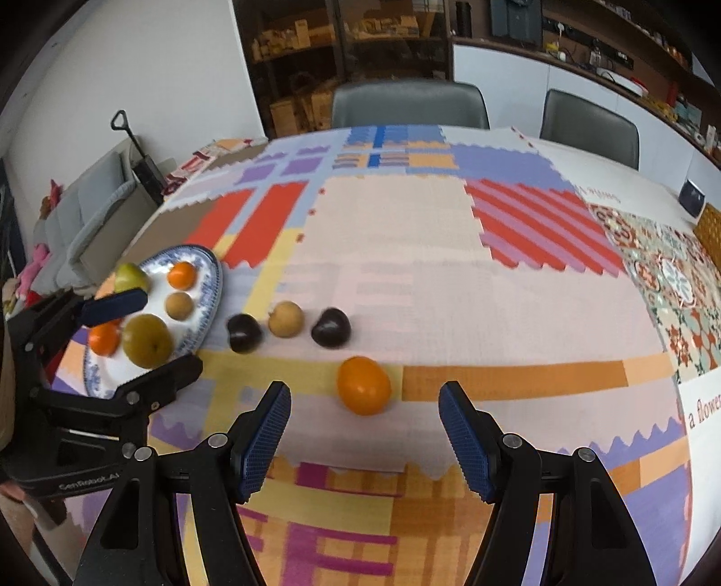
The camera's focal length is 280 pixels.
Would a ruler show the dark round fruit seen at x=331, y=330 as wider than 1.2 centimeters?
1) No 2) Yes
2
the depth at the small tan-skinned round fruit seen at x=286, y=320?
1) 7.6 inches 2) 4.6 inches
1
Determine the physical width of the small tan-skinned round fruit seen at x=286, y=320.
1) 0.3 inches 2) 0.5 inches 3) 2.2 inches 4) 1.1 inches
4
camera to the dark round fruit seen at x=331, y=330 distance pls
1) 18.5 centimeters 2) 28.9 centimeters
1
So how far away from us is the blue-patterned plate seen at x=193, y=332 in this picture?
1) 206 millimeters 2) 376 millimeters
1
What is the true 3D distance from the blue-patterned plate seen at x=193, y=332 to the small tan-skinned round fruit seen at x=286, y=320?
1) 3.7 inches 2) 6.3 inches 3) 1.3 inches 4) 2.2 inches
1
